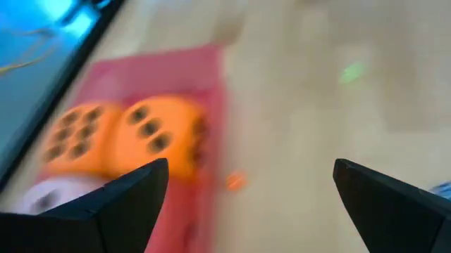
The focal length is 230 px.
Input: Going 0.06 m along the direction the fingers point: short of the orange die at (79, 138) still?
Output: Yes
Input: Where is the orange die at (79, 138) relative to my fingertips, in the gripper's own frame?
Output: Move 16.9 cm to the left, 3.7 cm down and 12.6 cm forward.
